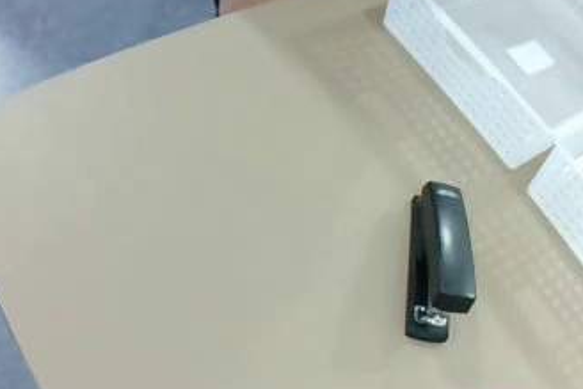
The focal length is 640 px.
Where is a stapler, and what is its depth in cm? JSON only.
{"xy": [443, 260], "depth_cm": 42.7}
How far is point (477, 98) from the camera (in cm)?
52.9
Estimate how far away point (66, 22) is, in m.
1.737
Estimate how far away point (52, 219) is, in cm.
46.1
